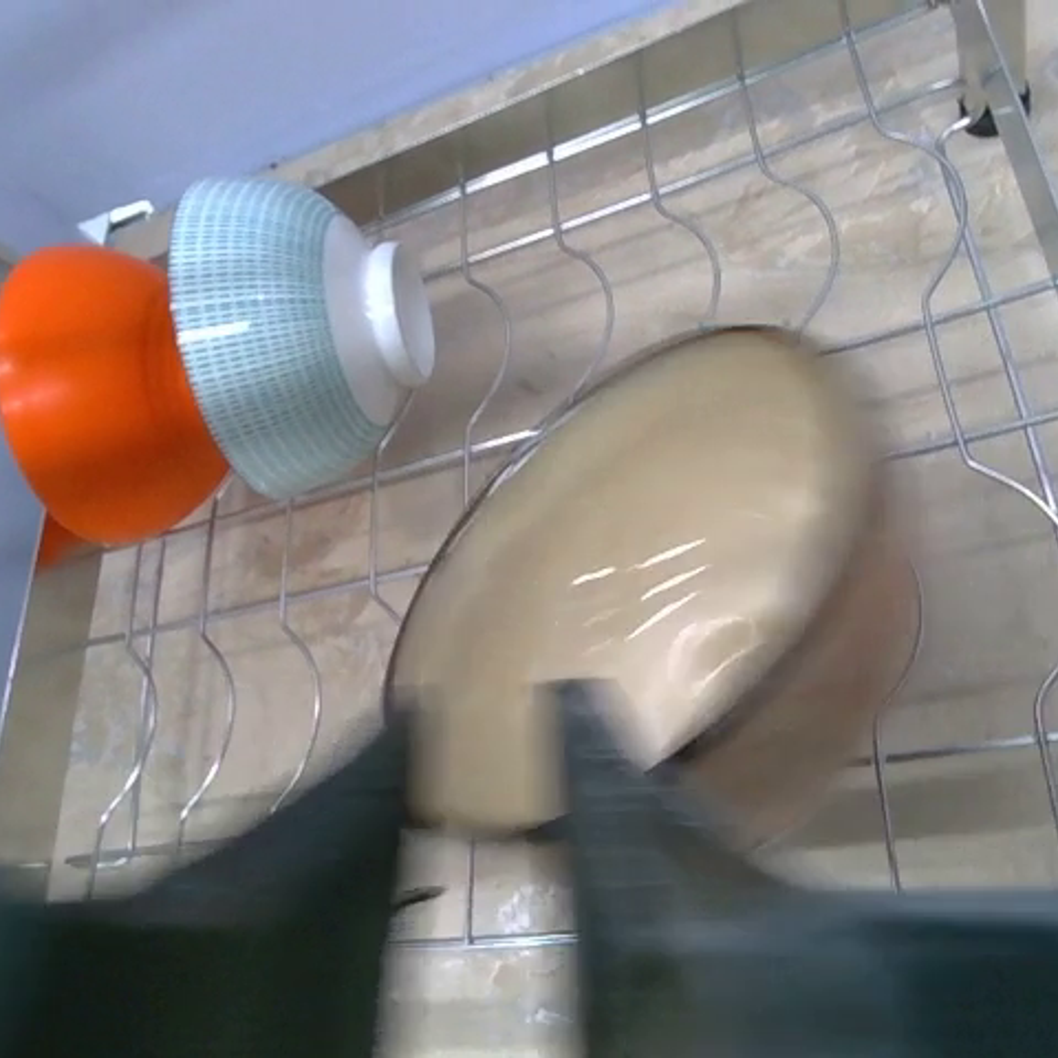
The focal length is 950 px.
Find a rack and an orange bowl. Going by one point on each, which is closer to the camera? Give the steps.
Rack: pixel (748, 177), depth ≈ 37.9 cm
Orange bowl: pixel (120, 457), depth ≈ 31.2 cm
Compare the depths: 31.2 < 37.9
Answer: orange bowl
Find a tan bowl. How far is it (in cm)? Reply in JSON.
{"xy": [671, 560], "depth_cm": 20.3}
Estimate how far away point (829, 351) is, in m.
0.334
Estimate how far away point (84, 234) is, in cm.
60.5
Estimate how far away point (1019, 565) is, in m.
0.281
